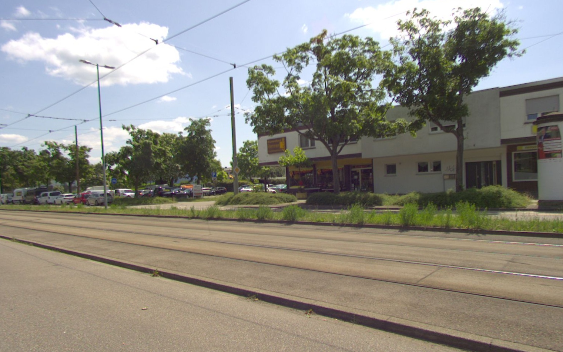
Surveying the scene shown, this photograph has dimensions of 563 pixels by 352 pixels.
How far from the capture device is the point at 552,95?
22788 millimetres

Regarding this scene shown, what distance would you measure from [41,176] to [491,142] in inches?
2620

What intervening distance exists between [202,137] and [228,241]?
37.0 meters

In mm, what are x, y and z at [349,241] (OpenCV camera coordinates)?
(1638, 1529, 8907)

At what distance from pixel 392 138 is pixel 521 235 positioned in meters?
21.3

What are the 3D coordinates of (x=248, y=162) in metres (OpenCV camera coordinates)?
(-5.55, -2.21, 63.03)

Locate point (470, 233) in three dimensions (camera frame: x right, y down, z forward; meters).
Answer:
(4.74, 1.40, 9.28)

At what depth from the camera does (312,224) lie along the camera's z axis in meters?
12.5

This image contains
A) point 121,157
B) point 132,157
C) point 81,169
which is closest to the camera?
point 132,157

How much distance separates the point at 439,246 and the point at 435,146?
21.3m

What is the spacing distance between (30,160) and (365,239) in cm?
7467

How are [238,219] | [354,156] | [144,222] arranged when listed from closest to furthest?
[238,219], [144,222], [354,156]

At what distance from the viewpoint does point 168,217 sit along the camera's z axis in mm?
18583

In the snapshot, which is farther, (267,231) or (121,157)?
(121,157)

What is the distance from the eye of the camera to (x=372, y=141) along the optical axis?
3017 cm

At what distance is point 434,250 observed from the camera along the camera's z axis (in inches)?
285

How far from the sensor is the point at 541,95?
2302 cm

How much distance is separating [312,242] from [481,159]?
2296cm

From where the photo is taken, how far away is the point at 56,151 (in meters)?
57.1

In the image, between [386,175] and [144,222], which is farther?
[386,175]

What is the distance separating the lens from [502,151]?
26.0m

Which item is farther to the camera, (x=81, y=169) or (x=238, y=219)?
(x=81, y=169)

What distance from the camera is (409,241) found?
8509mm
